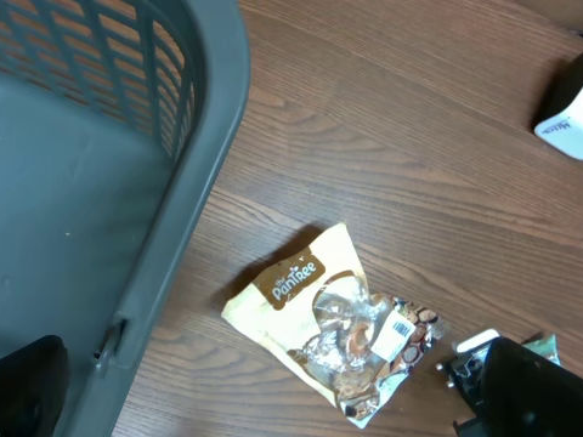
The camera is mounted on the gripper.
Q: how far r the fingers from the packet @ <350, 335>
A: around 13.6 inches
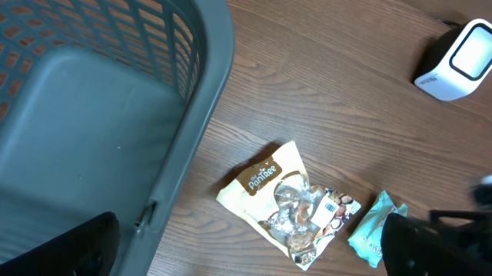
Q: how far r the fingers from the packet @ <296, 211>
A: around 13.5 inches
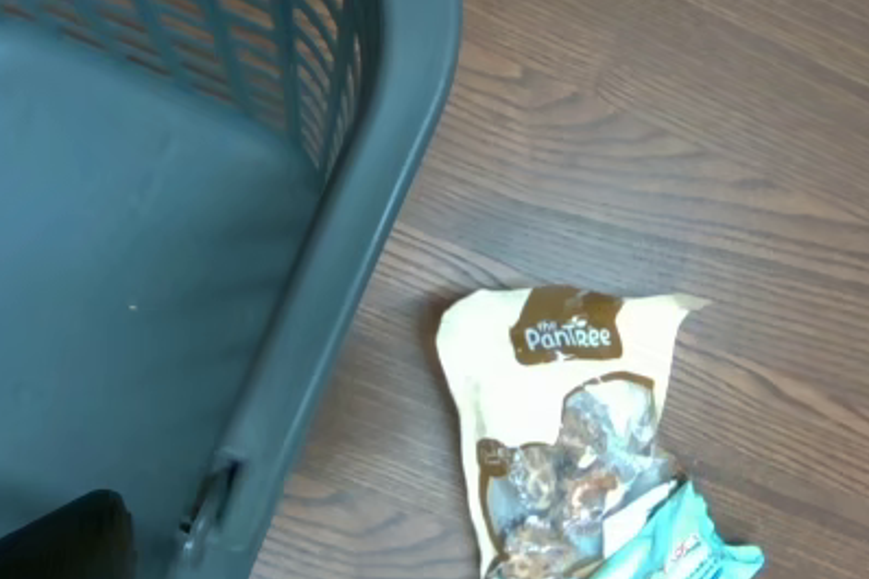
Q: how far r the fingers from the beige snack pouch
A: around 12.1 inches
